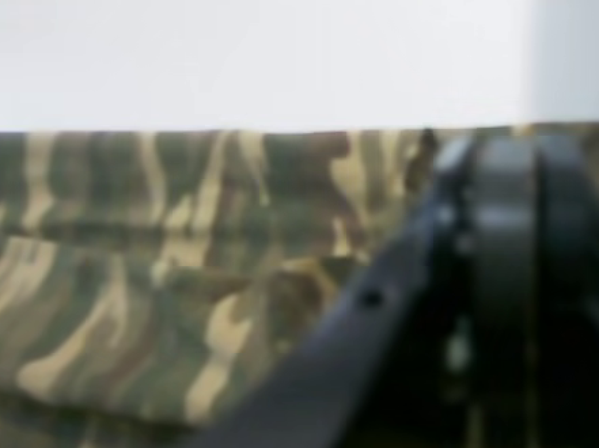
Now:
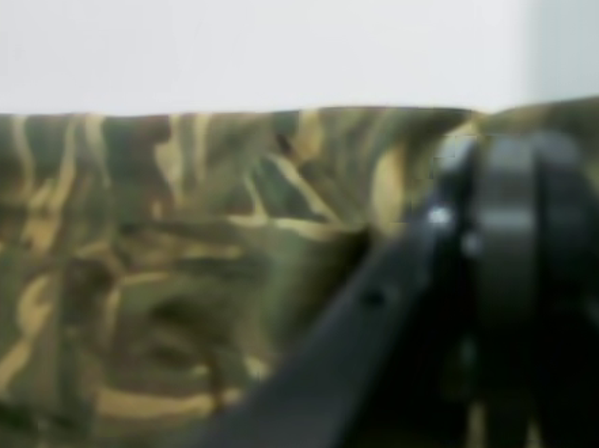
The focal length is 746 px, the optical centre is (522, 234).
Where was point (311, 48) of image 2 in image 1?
[331, 39]
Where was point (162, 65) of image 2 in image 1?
[178, 37]
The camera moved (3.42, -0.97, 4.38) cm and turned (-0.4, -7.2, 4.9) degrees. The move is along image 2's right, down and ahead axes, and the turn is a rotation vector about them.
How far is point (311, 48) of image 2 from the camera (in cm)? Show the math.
Match in image 1: (331, 39)
Lens distortion: small
Corrected for the turn = (331, 39) rotated by (0.4, 7.2, -4.9) degrees = (412, 51)
Shift in x = 412 − 311 = 101 px
Pixels from centre = 412 − 522 = -110 px
Depth = (focal length × move right − pixels from centre × move ahead) ÷ shift = (746 × 3.42 − (-110) × 4.38) ÷ 101 = (2551.32 − (-481.8)) ÷ 101 = 3033.12 ÷ 101 = 30.0 cm
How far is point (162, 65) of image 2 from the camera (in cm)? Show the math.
Match in image 1: (178, 37)
Lens distortion: small
Corrected for the turn = (178, 37) rotated by (0.4, 7.2, -4.9) degrees = (271, 66)
Shift in x = 271 − 162 = 109 px
Pixels from centre = 271 − 522 = -251 px
Depth = (focal length × move right − pixels from centre × move ahead) ÷ shift = (746 × 3.42 − (-251) × 4.38) ÷ 109 = (2551.32 − (-1099.38)) ÷ 109 = 3650.7 ÷ 109 = 33.5 cm
